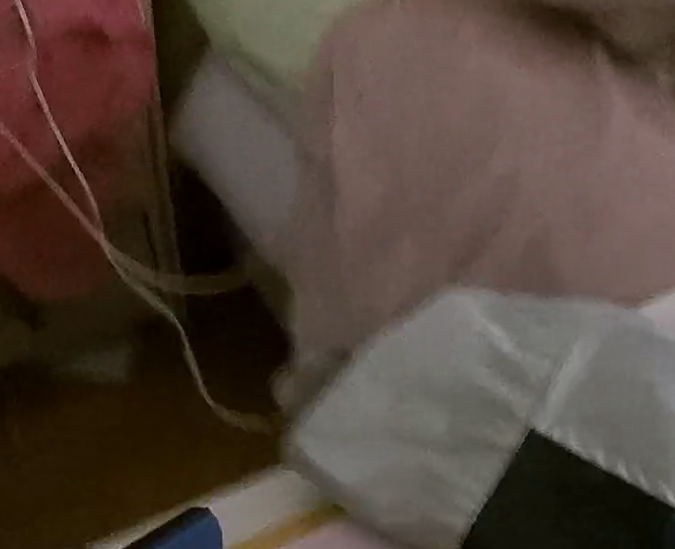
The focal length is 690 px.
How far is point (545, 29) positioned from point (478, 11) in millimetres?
65

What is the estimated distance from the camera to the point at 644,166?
38.9 cm

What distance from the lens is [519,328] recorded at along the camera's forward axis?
0.844ft

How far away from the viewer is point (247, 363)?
3.161 feet

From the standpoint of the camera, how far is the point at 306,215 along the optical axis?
555mm

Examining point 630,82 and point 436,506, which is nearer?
point 436,506

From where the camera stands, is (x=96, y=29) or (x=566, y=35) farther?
(x=96, y=29)

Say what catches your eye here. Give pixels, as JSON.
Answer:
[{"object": "cuffed sleeve", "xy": [434, 420]}]

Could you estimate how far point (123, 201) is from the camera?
0.801 m

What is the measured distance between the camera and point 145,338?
0.960 m

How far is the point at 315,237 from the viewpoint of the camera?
53.9 cm

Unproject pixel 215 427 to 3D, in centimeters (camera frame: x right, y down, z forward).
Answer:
(-16.4, 19.8, 89.3)

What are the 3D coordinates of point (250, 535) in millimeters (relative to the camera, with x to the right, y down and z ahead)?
(-31, 85, 217)

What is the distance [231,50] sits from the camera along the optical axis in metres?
0.667

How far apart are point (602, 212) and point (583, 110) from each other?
9.4 centimetres

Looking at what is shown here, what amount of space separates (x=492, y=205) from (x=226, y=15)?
0.402m

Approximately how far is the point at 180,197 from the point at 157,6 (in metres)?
0.239

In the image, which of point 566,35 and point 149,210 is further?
point 149,210
